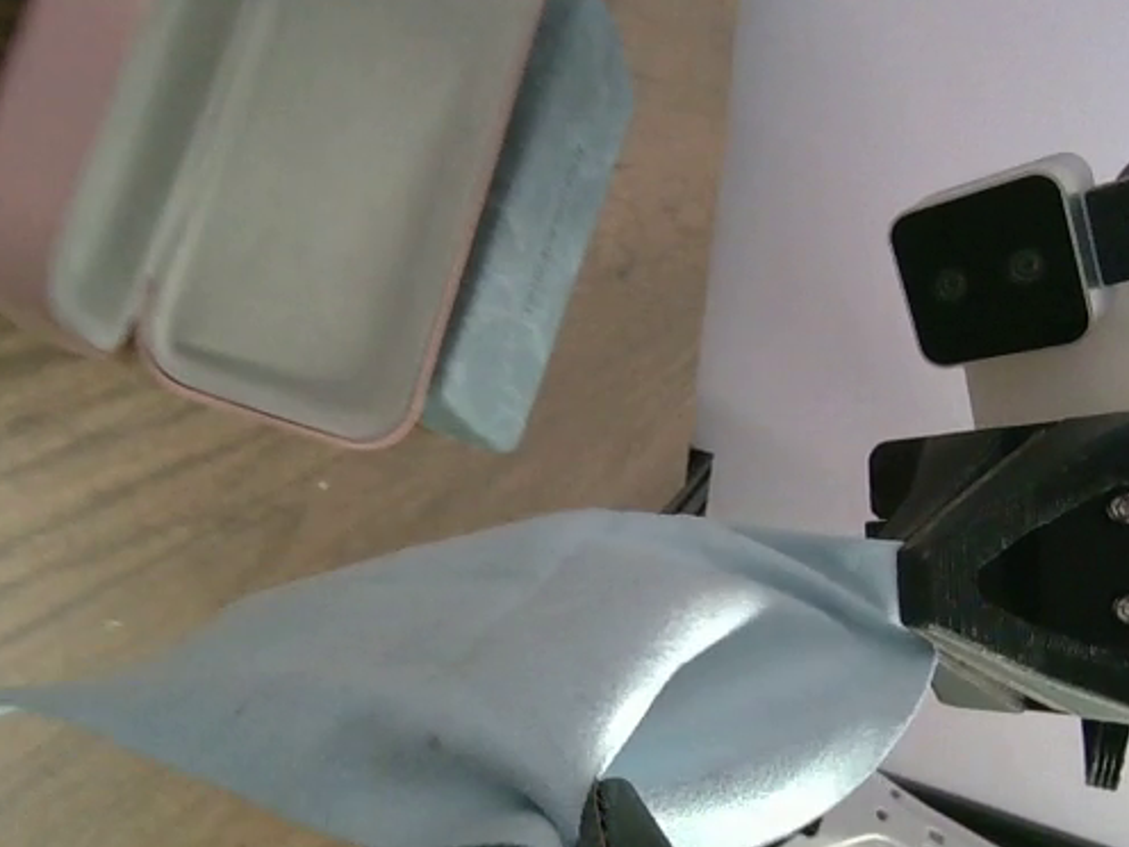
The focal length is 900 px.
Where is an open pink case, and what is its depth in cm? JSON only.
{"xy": [258, 181], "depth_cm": 22.1}
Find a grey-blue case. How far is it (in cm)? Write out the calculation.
Position in the image: (540, 226)
Opposite edges: (470, 441), (605, 3)
Apparent span = √((605 - 470)² + (441 - 3)²) = 458 px
Actual span ≈ 16.6 cm
Distance from the camera = focal length · actual span / apparent span = 900 · 16.6 / 458 = 32.6 cm
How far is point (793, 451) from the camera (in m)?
0.71
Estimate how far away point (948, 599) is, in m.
0.16
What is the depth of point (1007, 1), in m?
0.54
